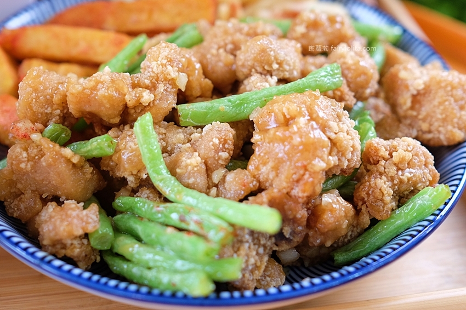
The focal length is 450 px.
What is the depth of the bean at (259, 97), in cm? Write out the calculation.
Opposite edges: (178, 121), (341, 77)
Real size ≈ 7.2 cm
Size in pixels = √((341 - 178)² + (121 - 77)²) = 169 px
Distance from the camera = focal length · real size / size in pixels = 450 · 7.2 / 169 = 19.2 cm
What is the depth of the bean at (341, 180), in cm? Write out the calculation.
Opposite edges: (367, 110), (326, 191)
Real size ≈ 4.2 cm
Size in pixels = √((367 - 326)² + (191 - 110)²) = 91 px
Distance from the camera = focal length · real size / size in pixels = 450 · 4.2 / 91 = 20.8 cm
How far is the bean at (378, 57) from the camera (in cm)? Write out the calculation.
Opposite edges: (377, 39), (379, 72)
Real size ≈ 1.8 cm
Size in pixels = √((379 - 377)² + (72 - 39)²) = 33 px
Distance from the camera = focal length · real size / size in pixels = 450 · 1.8 / 33 = 24.5 cm
